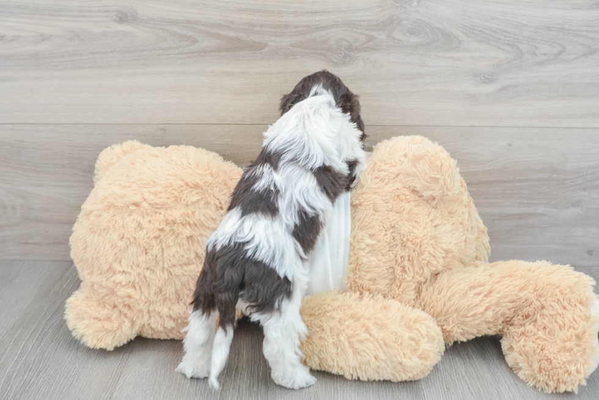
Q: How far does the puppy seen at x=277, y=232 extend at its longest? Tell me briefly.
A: Around 40 centimeters, longest side.
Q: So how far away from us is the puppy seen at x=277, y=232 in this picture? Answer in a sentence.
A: I'd say 72 centimeters.
